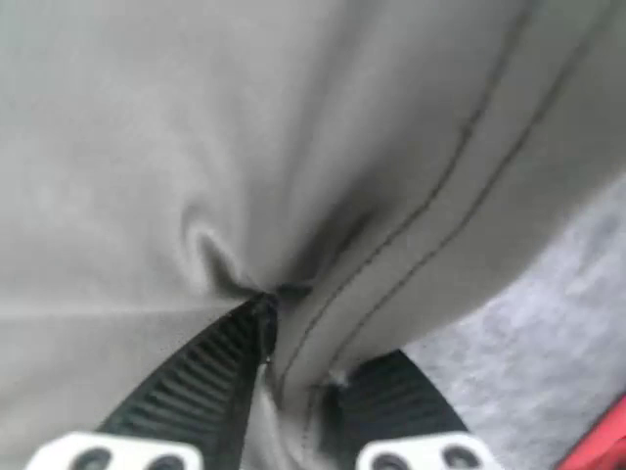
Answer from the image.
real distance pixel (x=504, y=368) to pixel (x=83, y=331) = 126 mm
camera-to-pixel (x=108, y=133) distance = 98 mm
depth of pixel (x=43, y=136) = 97 mm
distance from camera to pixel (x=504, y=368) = 136 mm
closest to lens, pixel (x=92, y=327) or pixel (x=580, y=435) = Pixel (x=92, y=327)
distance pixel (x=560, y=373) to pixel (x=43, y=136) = 154 mm
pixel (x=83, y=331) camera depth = 128 mm
